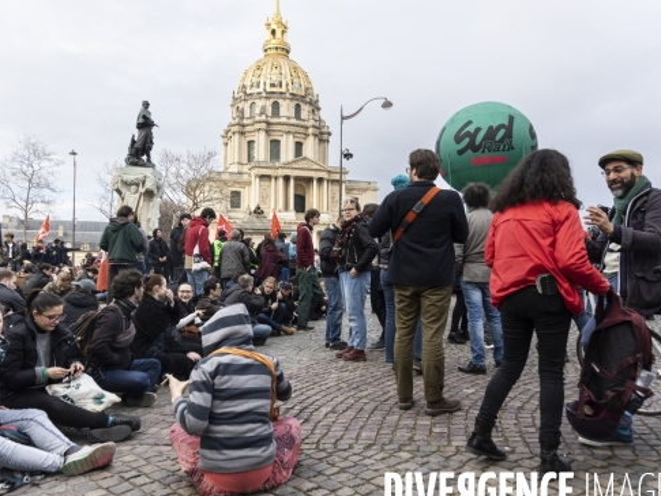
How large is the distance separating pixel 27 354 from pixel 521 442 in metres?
3.59

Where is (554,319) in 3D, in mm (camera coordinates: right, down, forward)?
(1274, 407, 3165)

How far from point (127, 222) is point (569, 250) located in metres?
7.76

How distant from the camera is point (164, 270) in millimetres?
15199

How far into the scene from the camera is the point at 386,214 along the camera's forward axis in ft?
14.9

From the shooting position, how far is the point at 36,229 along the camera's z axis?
62.8 meters

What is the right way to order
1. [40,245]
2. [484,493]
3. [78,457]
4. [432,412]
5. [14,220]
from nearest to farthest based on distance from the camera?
1. [484,493]
2. [78,457]
3. [432,412]
4. [40,245]
5. [14,220]

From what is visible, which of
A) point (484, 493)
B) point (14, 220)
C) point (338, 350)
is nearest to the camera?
point (484, 493)

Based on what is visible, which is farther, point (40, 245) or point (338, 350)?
point (40, 245)

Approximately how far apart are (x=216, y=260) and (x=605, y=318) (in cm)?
909

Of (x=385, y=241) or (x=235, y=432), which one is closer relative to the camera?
(x=235, y=432)

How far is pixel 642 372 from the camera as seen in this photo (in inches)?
135

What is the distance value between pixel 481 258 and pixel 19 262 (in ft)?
55.5

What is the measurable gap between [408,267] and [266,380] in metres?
1.78

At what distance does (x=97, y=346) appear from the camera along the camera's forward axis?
4.81m

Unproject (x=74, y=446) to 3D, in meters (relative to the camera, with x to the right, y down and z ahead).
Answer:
(-1.68, 1.30, 3.66)

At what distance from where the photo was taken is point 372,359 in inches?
271

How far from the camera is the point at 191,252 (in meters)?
11.0

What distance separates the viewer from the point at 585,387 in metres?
3.31

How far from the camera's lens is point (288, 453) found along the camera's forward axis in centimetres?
325

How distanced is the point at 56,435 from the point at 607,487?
3.38 meters

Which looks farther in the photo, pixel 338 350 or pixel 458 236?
pixel 338 350

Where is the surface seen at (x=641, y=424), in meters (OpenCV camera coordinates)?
(2.27, 1.29, 4.06)
